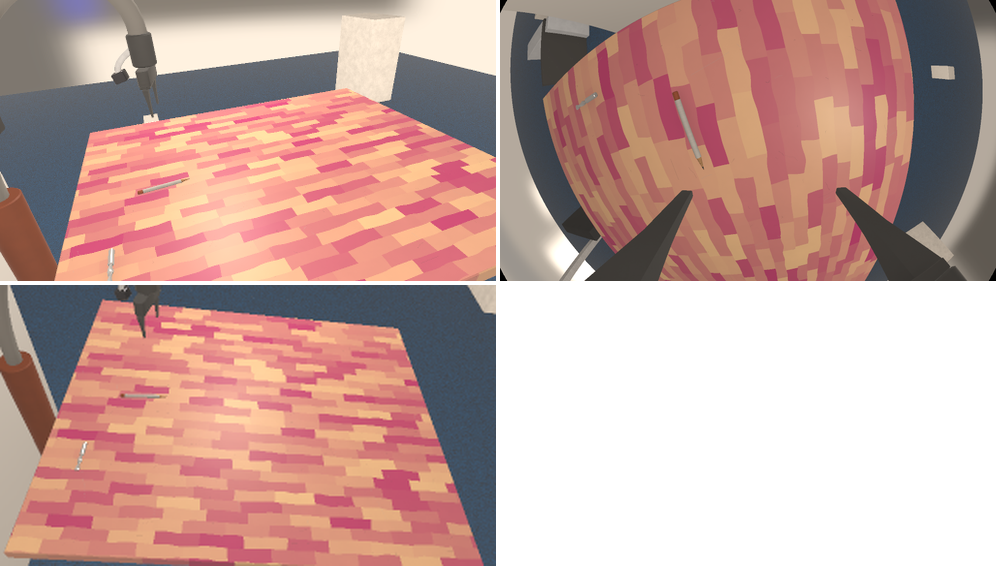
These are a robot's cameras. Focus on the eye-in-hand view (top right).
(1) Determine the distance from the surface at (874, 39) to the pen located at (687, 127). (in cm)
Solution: About 33.8 centimetres.
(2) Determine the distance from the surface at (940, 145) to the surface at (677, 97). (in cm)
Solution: About 265.7 centimetres.
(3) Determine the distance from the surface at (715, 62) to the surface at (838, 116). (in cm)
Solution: About 20.0 centimetres.
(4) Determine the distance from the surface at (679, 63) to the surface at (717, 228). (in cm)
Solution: About 30.2 centimetres.
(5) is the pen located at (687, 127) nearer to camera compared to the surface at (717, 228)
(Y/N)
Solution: Y
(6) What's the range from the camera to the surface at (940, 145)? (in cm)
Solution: The surface at (940, 145) sits about 117.8 centimetres away.
